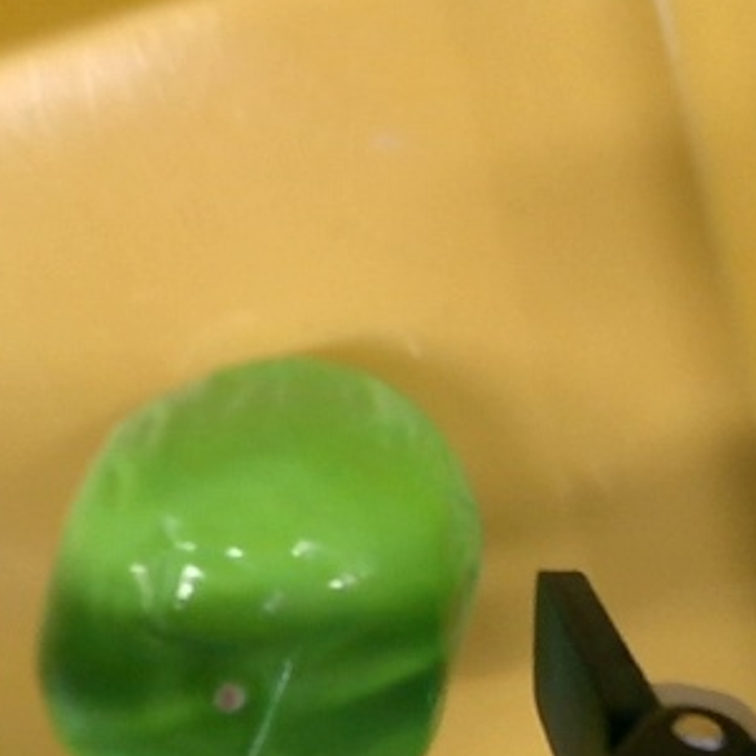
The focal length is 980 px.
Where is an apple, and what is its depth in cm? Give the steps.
Pixel: (265, 623)
Opposite edges: (62, 544), (451, 656)
Span in the image = sqrt((451 - 62)**2 + (656 - 544)**2) = 405 px
True span ~ 6.2 cm
Depth = focal length * true span / span in the image = 980 * 6.2 / 405 = 15.0 cm
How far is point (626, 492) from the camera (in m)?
0.195
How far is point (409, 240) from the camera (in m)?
0.192
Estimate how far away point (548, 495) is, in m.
0.197
